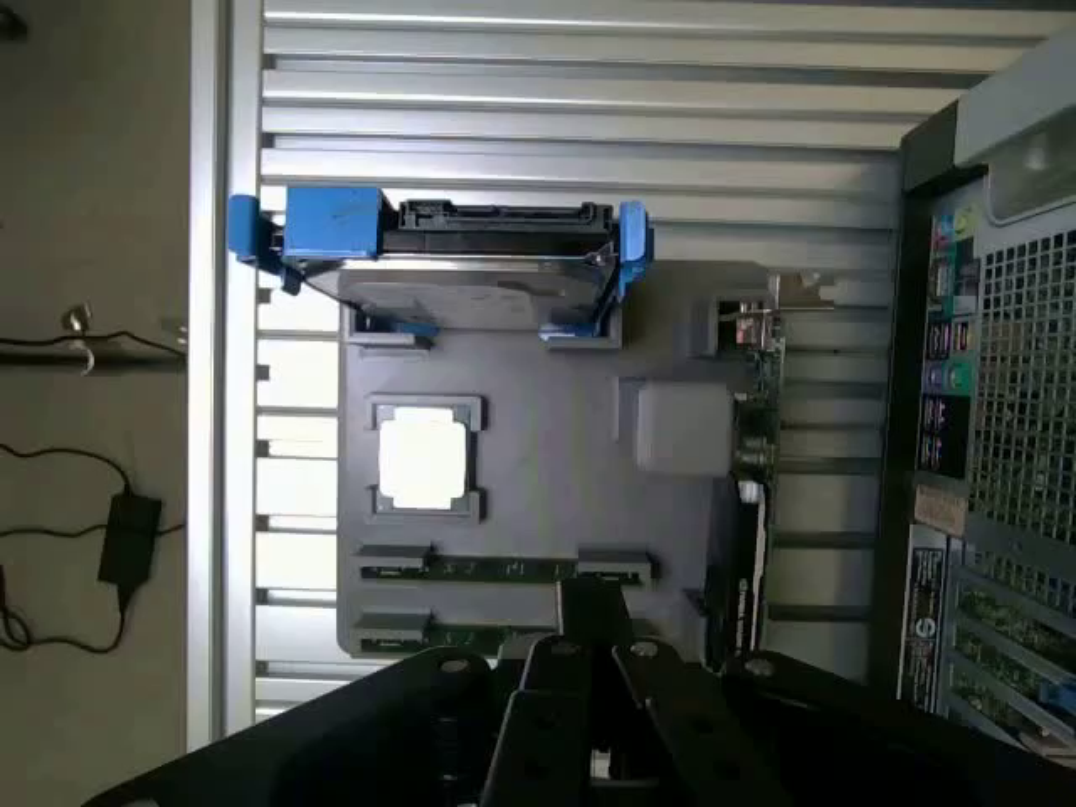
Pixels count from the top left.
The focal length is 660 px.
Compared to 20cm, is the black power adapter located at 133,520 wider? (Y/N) N
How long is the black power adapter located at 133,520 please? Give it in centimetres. approx. 22cm
